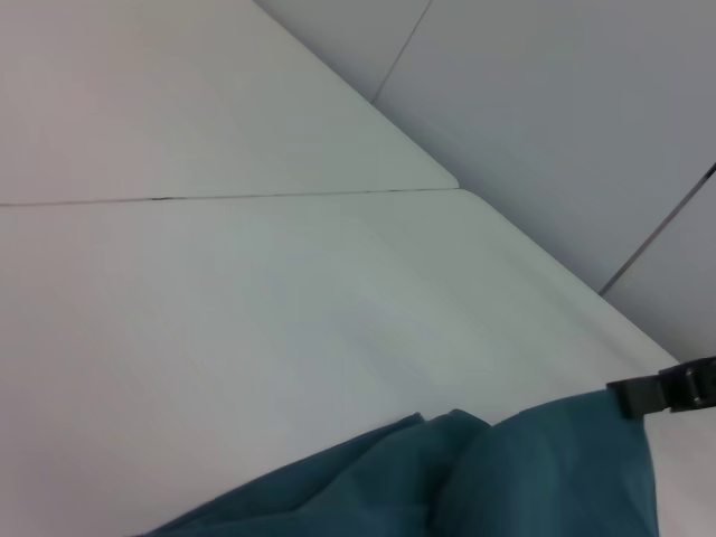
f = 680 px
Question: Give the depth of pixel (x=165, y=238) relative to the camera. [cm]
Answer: About 41.5 centimetres

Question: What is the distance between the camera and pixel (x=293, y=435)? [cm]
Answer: About 33.8 centimetres

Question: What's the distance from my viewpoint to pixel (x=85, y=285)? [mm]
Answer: About 347 millimetres

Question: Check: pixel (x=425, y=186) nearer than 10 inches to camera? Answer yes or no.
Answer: No

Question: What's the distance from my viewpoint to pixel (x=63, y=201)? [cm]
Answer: About 39.3 centimetres

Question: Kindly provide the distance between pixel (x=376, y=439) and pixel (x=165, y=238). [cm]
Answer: About 17.5 centimetres

